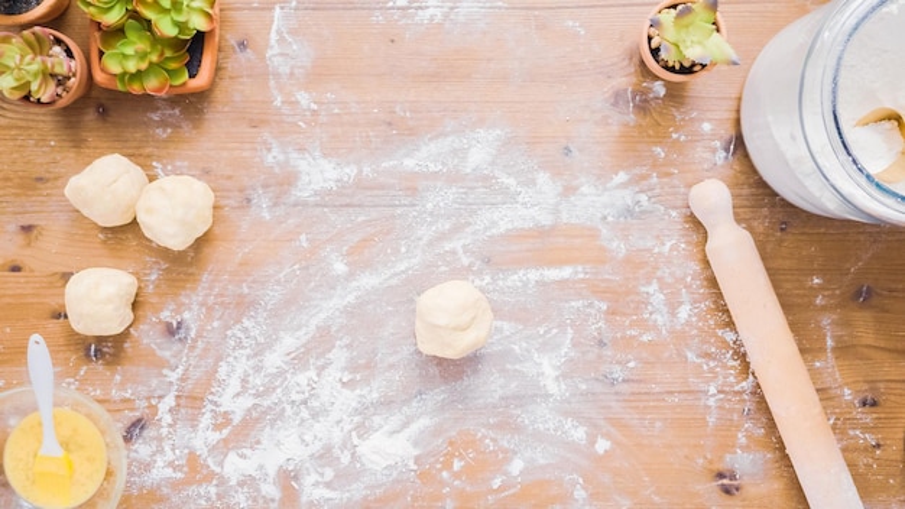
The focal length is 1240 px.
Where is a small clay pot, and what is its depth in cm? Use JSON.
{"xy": [78, 77], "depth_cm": 94.5}
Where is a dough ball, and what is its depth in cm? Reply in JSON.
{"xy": [107, 190], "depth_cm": 93.4}
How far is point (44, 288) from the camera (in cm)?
97.3
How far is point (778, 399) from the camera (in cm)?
94.5
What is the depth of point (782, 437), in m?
0.952
